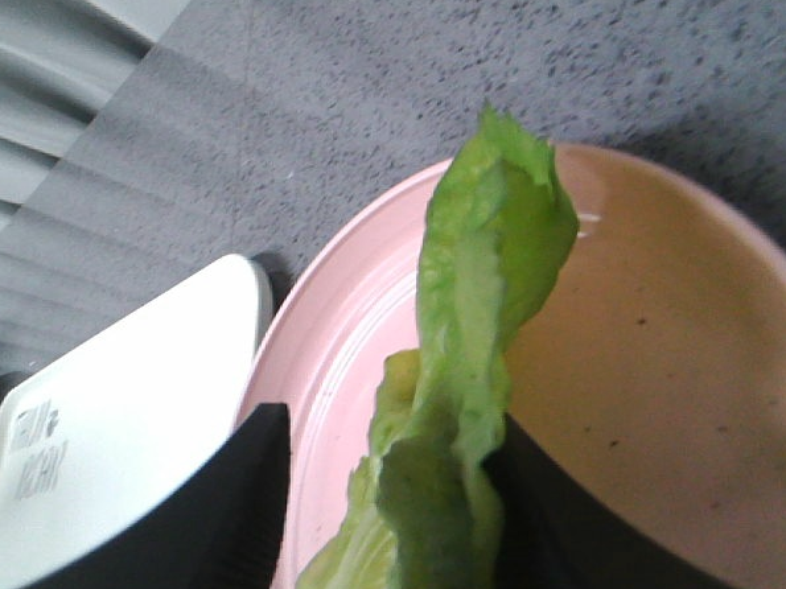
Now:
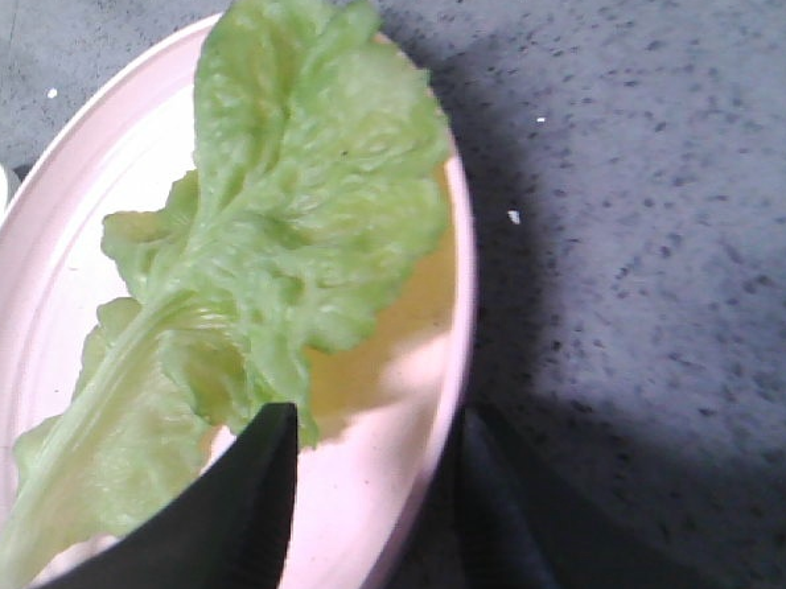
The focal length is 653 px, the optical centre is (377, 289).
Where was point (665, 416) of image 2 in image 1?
out of view
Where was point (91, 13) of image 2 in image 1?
[321, 88]
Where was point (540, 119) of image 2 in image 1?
out of view
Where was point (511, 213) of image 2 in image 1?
out of view
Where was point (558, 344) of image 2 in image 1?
out of view
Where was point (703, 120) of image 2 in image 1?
out of view
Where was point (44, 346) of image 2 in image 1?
[305, 474]
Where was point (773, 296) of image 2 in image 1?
out of view
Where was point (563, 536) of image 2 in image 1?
on the gripper
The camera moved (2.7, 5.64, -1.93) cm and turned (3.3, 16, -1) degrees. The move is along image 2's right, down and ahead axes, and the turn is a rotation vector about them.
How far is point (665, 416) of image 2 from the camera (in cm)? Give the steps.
Match in image 1: out of view, so can't triangulate
Depth by eye ≈ 12.3 cm
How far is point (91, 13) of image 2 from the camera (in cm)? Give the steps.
Match in image 1: (321, 88)
Lens distortion: small
Without the rotation = (321, 88) rotated by (-3.3, -16, 1) degrees = (134, 114)
Parallax in y = 114 - 13 = 101 px
Pixels from centre = 114 - 289 = -175 px
Depth = (focal length × move down - pixels from centre × move ahead) / parallax = (653 × 5.64 - (-175) × (-1.93)) / 101 = (3682.92 - 337.75) / 101 = 3345.17 / 101 = 33.1 cm
